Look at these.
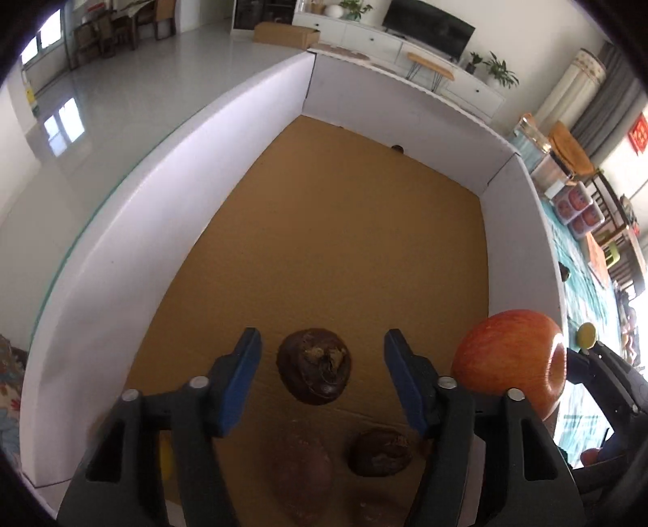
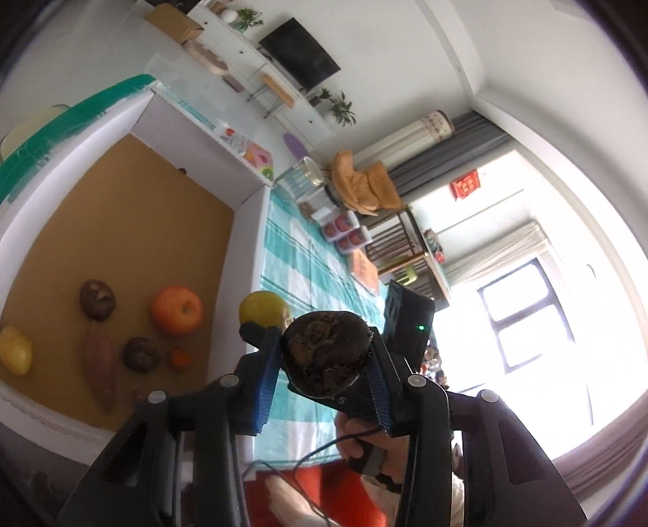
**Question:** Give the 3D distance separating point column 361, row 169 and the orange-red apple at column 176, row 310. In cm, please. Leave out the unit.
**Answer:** 296.4

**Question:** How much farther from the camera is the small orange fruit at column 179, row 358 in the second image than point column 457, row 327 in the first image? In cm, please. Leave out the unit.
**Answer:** 4.9

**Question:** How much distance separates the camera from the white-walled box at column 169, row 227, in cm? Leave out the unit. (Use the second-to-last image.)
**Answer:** 15.0

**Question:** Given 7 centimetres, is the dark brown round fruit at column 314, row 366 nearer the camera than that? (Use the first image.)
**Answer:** nope

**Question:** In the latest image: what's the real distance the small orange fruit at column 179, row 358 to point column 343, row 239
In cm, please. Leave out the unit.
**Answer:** 69.4

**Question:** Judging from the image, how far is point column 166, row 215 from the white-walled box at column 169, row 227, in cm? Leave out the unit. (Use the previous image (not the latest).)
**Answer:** 1.2

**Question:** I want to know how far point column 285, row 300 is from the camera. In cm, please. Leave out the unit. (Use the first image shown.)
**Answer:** 18.5

